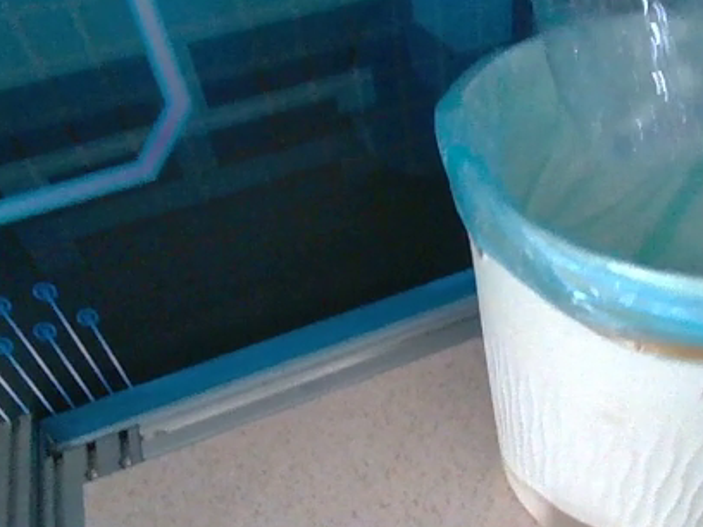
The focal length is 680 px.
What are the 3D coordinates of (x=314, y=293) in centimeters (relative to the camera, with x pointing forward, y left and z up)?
(68.3, 3.5, -3.1)

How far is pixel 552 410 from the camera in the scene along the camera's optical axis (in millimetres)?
352

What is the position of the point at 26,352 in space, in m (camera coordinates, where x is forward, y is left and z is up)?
(0.622, 0.283, -0.080)

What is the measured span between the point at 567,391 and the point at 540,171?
18.7cm

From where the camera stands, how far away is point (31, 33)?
481 millimetres

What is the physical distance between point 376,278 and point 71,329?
28.5cm

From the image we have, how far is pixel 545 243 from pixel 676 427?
117mm

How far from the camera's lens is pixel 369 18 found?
1.766 feet

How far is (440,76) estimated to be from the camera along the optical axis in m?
0.585

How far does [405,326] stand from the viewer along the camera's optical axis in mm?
691

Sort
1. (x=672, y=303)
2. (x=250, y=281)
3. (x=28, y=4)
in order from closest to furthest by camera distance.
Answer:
(x=672, y=303) → (x=28, y=4) → (x=250, y=281)

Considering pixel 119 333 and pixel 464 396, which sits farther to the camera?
pixel 119 333

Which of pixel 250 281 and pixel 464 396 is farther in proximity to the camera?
pixel 250 281

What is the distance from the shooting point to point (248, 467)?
572 mm

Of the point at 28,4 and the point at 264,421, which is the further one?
the point at 264,421

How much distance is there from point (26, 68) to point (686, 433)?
47.3cm

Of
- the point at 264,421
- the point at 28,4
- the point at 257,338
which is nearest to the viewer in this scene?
the point at 28,4

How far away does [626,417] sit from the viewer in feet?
1.023

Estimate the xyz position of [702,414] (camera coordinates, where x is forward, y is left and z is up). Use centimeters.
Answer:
(29.1, -16.2, -6.9)

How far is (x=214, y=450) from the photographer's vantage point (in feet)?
1.939

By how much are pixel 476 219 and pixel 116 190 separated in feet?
1.154

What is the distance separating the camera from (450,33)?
565 mm

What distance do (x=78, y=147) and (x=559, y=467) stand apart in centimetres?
41.2
